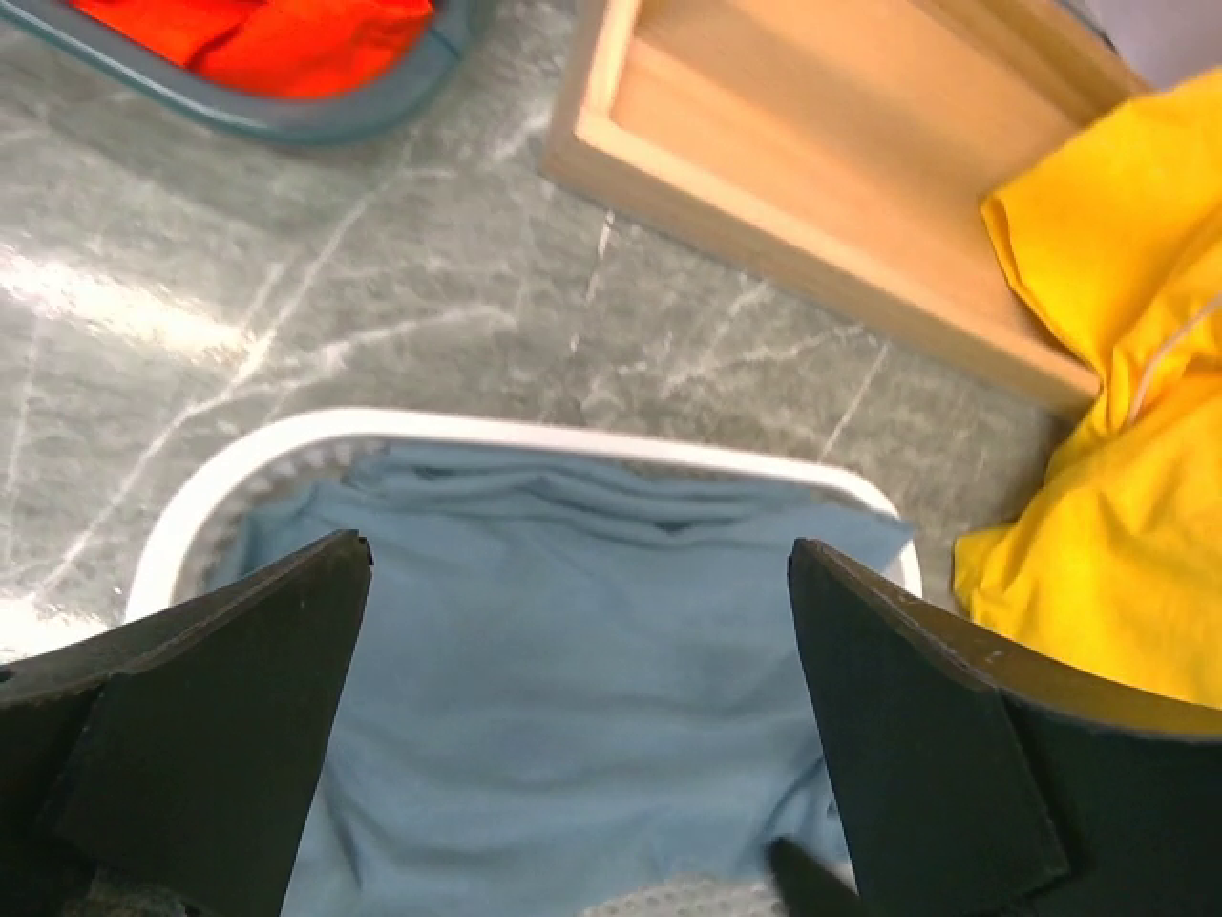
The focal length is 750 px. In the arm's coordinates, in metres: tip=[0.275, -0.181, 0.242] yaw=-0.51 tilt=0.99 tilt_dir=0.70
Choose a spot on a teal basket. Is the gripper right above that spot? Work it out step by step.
Teal basket: pixel (350, 115)
Where the gripper would land: (388, 509)
Offset right in the picture ≈ -0.024 m
Offset up in the picture ≈ 0.145 m
Picture right, in the arm's axes = (cos(yaw), sin(yaw)) = (cos(-0.51), sin(-0.51)) = (0.873, -0.488)
Picture up, in the arm's axes = (-sin(yaw), cos(yaw)) = (0.488, 0.873)
Move = offset right × picture right + offset up × picture up = -0.024 × (0.873, -0.488) + 0.145 × (0.488, 0.873) = (0.050, 0.138) m
Goal = tip + move = (0.275, -0.181) + (0.050, 0.138) = (0.325, -0.043) m
Distance to move = √(0.050² + 0.138²) = 0.147 m
Lined up (within 0.02 m)? 0.147 ≥ 0.02, so no
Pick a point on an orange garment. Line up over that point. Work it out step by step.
Orange garment: pixel (287, 48)
Where the gripper would land: (388, 509)
Offset right in the picture ≈ -0.045 m
Offset up in the picture ≈ 0.172 m
Picture right, in the arm's axes = (cos(yaw), sin(yaw)) = (cos(-0.51), sin(-0.51)) = (0.873, -0.488)
Picture up, in the arm's axes = (-sin(yaw), cos(yaw)) = (0.488, 0.873)
Move = offset right × picture right + offset up × picture up = -0.045 × (0.873, -0.488) + 0.172 × (0.488, 0.873) = (0.045, 0.172) m
Goal = tip + move = (0.275, -0.181) + (0.045, 0.172) = (0.320, -0.009) m
Distance to move = √(0.045² + 0.172²) = 0.178 m
Already lined up (within 0.02 m)? 0.178 ≥ 0.02, so no
